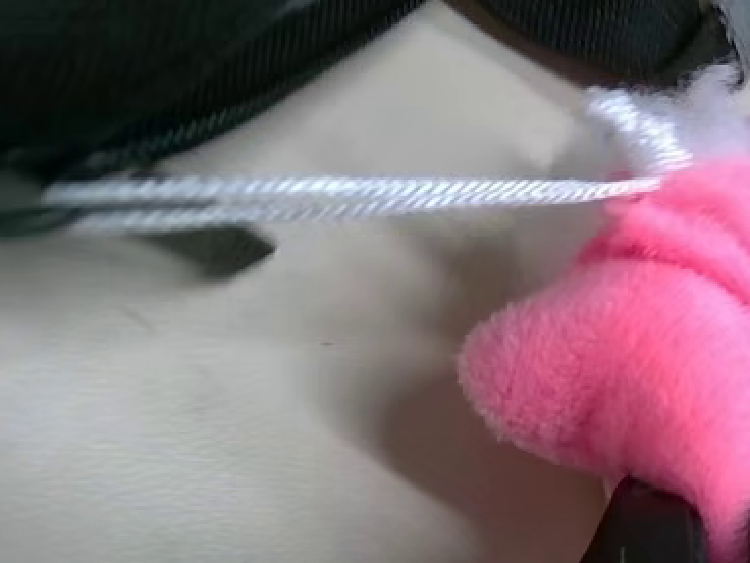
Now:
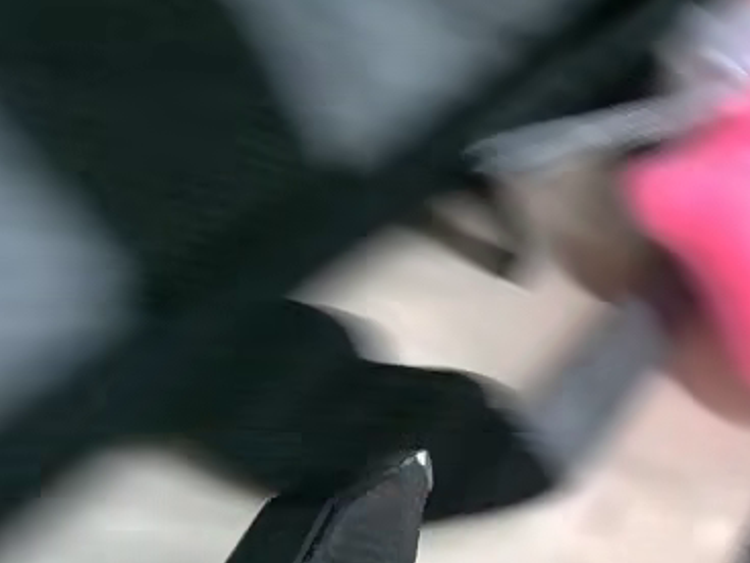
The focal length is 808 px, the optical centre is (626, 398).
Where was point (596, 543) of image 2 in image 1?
hidden
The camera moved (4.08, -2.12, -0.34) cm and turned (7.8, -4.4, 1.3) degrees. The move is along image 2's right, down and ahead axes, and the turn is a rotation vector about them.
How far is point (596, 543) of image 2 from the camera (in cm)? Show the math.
Same point in image 1: hidden, so can't triangulate
Depth by eye ≈ 16.5 cm
